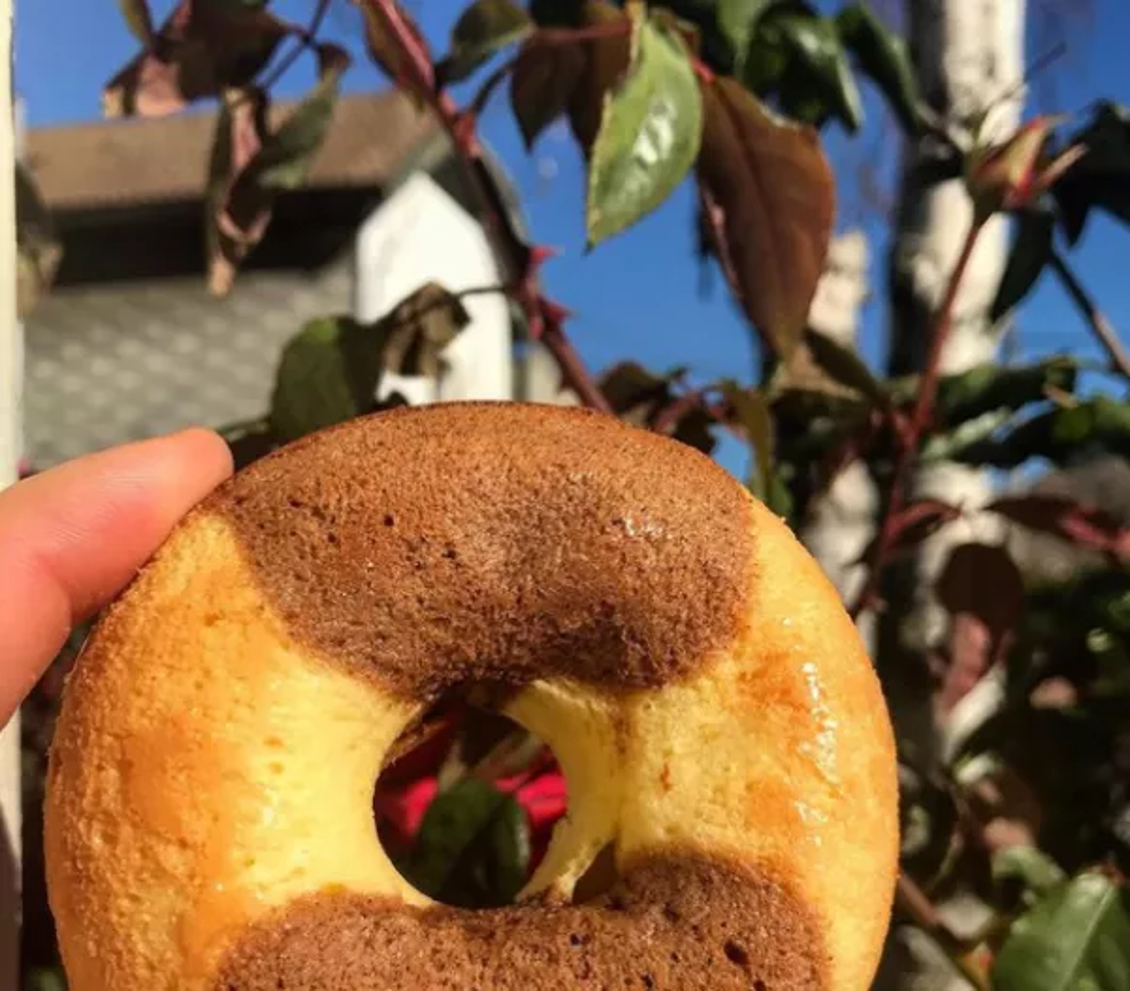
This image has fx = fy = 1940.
Input: How far into the scene is the leaf stem at (916, 422), counting from the camera (centimetres)? Digits only.
Output: 55.3
